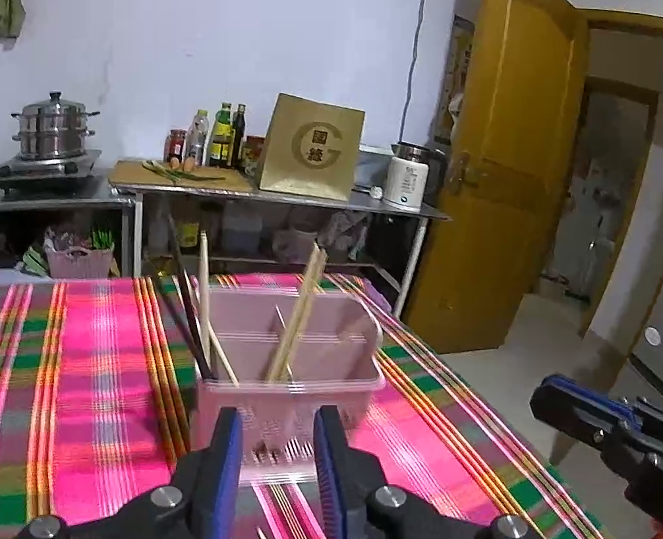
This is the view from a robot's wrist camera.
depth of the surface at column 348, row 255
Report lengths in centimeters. Depth: 176.9 centimeters.
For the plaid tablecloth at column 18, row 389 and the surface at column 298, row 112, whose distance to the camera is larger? That would be the surface at column 298, row 112.
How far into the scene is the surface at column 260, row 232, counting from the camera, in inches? Maybe 63.9 inches.
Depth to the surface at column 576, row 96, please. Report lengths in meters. Its depth is about 1.663 meters.
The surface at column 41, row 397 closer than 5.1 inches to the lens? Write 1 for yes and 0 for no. 0
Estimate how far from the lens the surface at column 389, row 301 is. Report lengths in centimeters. The depth is 167.2 centimeters.
